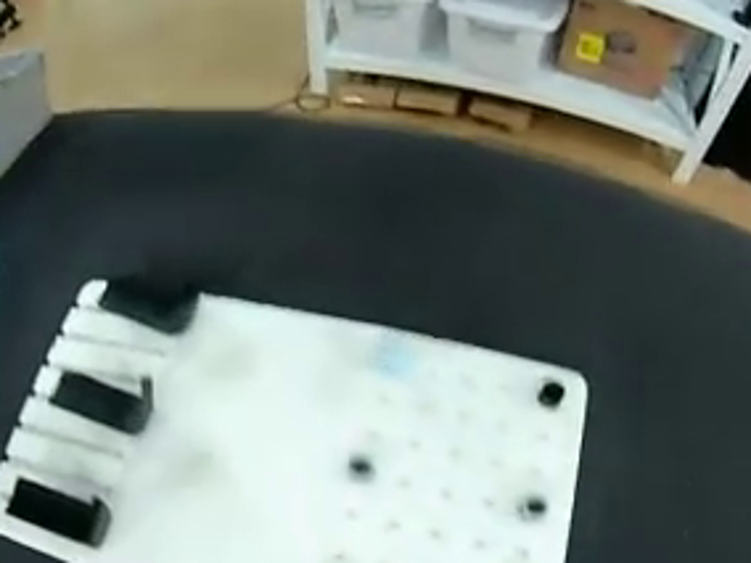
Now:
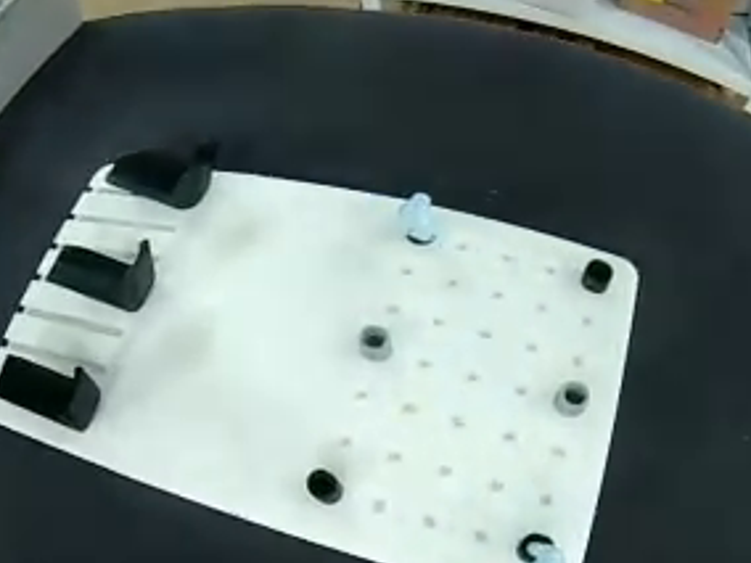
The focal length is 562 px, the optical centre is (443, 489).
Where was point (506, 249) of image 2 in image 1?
[469, 373]
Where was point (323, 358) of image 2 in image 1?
[316, 481]
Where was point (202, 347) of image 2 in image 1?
[202, 470]
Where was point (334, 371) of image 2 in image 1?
[326, 493]
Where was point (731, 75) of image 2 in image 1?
[667, 131]
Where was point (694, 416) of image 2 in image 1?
[640, 509]
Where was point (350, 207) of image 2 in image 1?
[328, 334]
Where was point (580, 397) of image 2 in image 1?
[540, 506]
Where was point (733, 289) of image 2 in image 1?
[672, 387]
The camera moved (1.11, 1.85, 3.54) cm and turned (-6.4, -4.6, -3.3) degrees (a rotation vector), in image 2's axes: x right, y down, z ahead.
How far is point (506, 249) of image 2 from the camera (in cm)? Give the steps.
In image 1: (469, 373)
Lens distortion: too large to triangulate
Depth by eye: about 23.1 cm
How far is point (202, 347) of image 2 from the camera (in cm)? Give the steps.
In image 1: (202, 470)
Lens distortion: too large to triangulate
Depth by eye: about 21.8 cm
